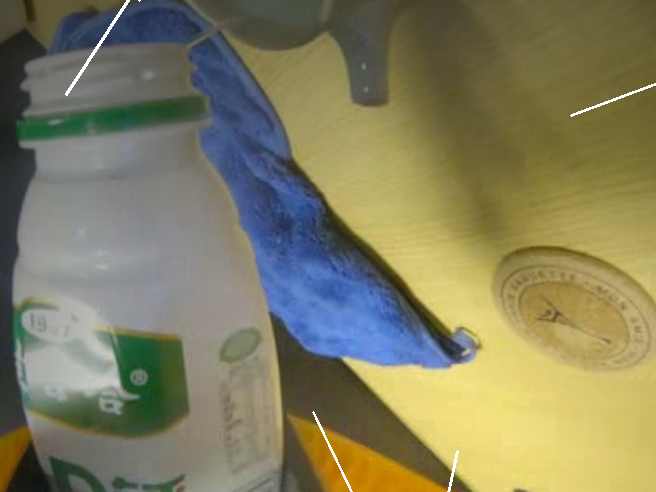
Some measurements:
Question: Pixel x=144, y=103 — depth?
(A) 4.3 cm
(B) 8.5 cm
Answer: (B)

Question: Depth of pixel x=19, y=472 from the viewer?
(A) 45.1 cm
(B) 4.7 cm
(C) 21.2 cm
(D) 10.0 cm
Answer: (D)

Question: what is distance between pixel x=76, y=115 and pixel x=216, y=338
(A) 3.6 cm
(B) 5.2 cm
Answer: (B)

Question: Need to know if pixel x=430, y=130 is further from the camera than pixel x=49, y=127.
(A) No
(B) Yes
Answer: (B)

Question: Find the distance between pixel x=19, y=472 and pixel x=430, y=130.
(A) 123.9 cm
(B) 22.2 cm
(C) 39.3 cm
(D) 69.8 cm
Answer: (B)

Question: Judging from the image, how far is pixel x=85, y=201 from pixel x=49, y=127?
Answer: 1.7 cm

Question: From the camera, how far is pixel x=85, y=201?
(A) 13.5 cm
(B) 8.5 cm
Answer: (B)

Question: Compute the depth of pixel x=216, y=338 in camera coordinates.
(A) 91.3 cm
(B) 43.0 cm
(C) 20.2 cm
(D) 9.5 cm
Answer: (D)

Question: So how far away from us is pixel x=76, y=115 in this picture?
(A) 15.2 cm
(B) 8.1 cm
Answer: (B)

